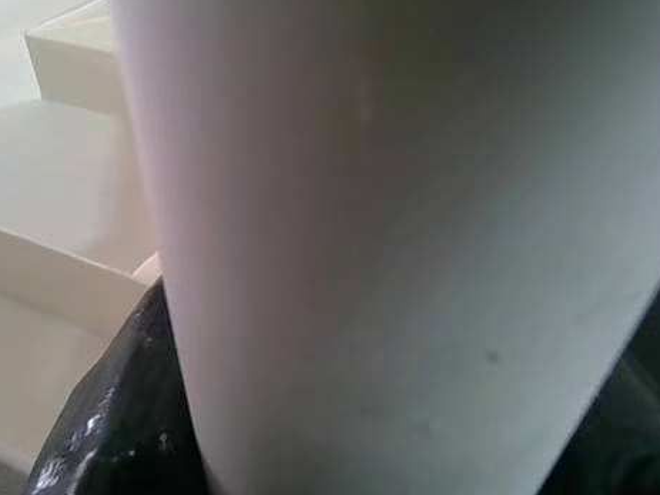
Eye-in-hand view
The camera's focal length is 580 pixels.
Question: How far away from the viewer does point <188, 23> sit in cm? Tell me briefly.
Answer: Point <188, 23> sits about 4.8 cm away.

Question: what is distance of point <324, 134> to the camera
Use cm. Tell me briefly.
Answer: Point <324, 134> sits about 4.9 cm away.

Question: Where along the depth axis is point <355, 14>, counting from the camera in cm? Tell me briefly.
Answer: Around 4.4 cm.

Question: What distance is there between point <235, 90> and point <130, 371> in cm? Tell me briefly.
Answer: About 3.2 cm, straight-line.

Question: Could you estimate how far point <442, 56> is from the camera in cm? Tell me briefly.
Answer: Looks like 4.5 cm.

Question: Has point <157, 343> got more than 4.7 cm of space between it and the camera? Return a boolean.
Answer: true

